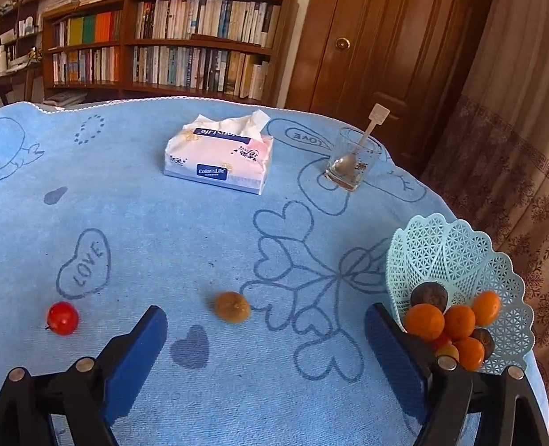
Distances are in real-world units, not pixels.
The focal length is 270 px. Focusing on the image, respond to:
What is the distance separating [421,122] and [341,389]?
1407mm

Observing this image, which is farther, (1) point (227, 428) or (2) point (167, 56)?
(2) point (167, 56)

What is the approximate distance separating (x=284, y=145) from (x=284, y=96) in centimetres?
100.4

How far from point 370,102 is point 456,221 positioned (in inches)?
45.09

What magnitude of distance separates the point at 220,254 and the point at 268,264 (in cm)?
4.8

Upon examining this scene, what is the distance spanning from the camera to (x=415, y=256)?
286 millimetres

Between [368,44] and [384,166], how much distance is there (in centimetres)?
97.8

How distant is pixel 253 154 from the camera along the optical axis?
316 mm

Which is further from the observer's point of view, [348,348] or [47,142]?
[47,142]

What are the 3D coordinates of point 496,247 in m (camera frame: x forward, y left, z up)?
(0.708, -0.767, -0.076)

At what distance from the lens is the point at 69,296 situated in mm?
181

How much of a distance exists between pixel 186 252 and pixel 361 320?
0.18 meters

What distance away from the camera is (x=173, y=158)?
306mm

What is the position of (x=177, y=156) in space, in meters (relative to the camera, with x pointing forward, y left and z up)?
(0.304, 0.115, 0.080)

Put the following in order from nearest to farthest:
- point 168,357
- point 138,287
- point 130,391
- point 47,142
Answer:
point 130,391 → point 168,357 → point 138,287 → point 47,142

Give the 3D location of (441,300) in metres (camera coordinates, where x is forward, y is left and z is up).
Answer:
(0.233, -0.170, -0.077)

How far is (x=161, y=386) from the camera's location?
156mm

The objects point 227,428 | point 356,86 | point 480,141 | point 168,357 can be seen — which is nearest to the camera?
point 227,428

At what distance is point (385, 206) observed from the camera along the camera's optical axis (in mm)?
382

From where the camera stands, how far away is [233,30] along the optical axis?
98.9 centimetres

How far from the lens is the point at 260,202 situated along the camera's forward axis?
0.32m

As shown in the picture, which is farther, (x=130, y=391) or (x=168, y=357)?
(x=168, y=357)

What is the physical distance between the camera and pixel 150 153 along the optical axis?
0.35 meters
